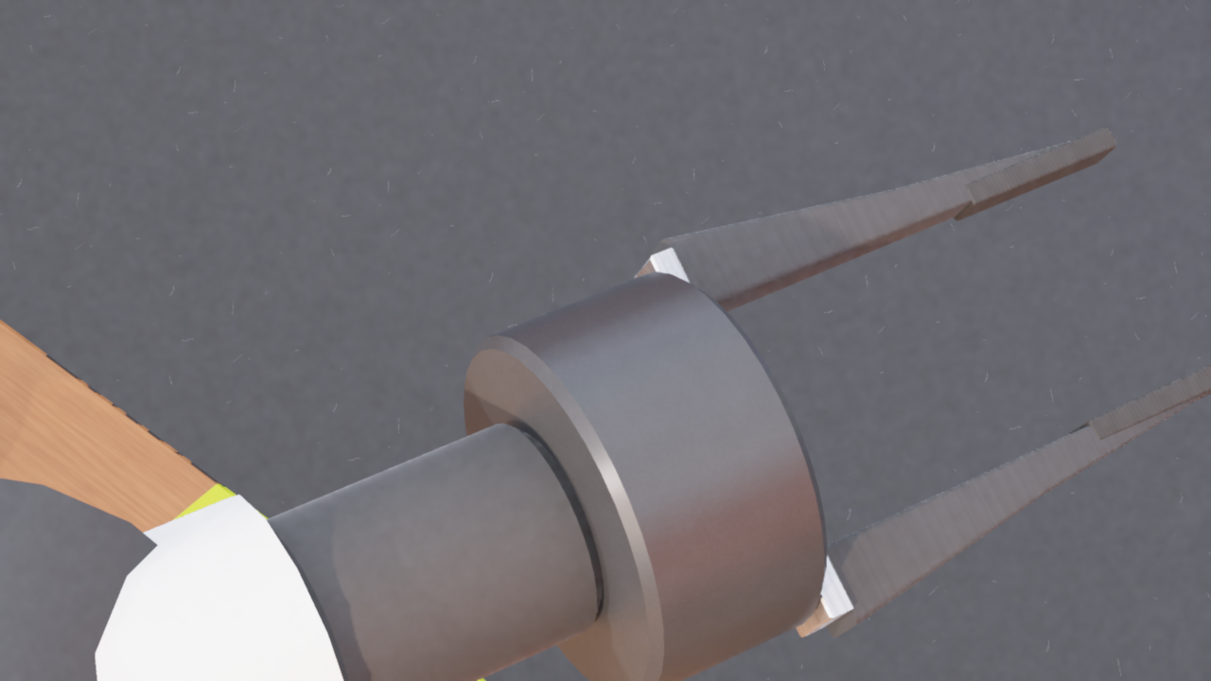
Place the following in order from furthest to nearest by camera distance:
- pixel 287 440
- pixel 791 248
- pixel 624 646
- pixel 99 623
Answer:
pixel 287 440, pixel 791 248, pixel 624 646, pixel 99 623

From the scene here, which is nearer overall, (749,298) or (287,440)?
(749,298)

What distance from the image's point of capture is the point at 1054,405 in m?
1.81

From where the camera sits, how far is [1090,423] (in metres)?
0.59

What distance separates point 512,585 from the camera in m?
0.53

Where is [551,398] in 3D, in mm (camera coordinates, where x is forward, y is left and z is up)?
(535, 11, -12)

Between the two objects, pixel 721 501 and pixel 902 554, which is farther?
pixel 902 554

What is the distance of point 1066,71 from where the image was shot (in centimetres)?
202.2

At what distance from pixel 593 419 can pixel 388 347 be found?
130.6 centimetres

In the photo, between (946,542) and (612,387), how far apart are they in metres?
0.09

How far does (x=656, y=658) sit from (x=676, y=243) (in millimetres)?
94

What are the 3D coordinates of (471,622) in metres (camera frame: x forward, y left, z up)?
(0.530, 0.026, -0.056)

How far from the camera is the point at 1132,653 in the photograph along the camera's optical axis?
5.509 ft

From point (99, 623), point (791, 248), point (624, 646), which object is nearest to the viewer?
point (99, 623)

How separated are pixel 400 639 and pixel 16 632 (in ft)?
0.25

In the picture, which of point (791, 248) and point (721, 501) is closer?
point (721, 501)

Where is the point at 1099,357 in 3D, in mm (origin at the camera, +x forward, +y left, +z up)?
(1838, -337, -11)

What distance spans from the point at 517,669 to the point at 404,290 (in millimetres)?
322

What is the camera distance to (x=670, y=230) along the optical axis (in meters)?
1.90

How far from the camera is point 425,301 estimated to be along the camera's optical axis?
1.85 m

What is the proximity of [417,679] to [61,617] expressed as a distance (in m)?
0.07

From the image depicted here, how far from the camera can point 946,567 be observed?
5.637 feet

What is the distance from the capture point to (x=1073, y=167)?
0.62 meters
